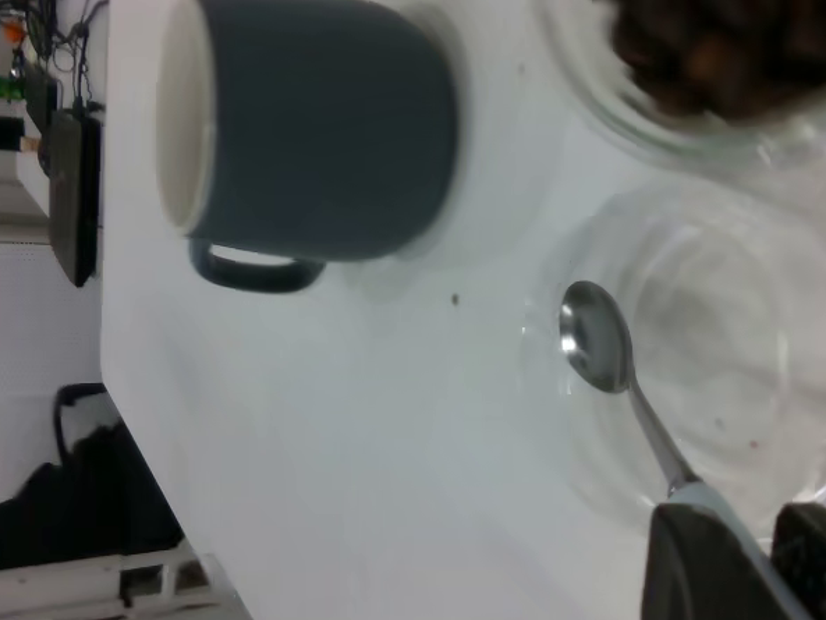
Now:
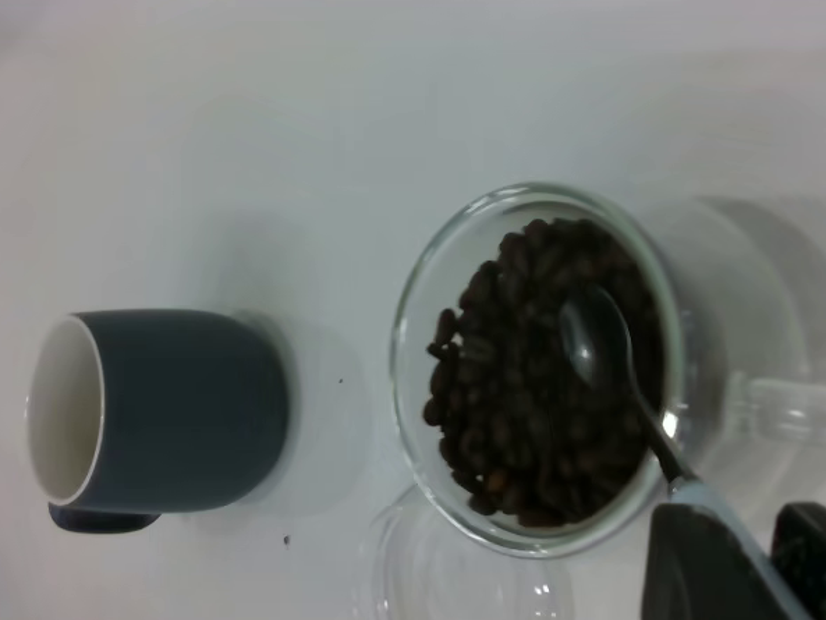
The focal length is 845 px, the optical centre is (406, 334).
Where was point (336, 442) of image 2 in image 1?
[515, 162]
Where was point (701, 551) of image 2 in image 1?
on the gripper
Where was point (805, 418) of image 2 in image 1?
out of view
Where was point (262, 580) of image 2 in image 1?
[428, 348]
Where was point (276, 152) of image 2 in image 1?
out of view
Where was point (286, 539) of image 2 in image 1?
[454, 299]
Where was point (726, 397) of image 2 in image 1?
out of view
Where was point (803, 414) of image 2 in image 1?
out of view
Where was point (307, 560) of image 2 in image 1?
[478, 321]
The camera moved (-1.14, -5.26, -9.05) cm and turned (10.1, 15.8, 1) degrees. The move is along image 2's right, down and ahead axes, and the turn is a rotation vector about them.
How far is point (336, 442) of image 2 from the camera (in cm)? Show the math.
Same point in image 1: (515, 162)
Lens distortion: small
Without the rotation = (515, 162) rotated by (-10.1, -15.8, -1) degrees = (278, 314)
Parallax in y = 314 − 442 = -128 px
Pixels from centre = 314 − 334 = -20 px
Depth = (focal length × move down − pixels from centre × move ahead) / parallax = (845 × (-5.26) − (-20) × (-9.05)) / (-128) = (-4444.7 − 181) / (-128) = -4625.7 / (-128) = 36.1 cm
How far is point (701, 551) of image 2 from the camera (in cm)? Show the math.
Same point in image 1: it moves with the camera, so can't triangulate
Depth by eye ≈ 10.7 cm
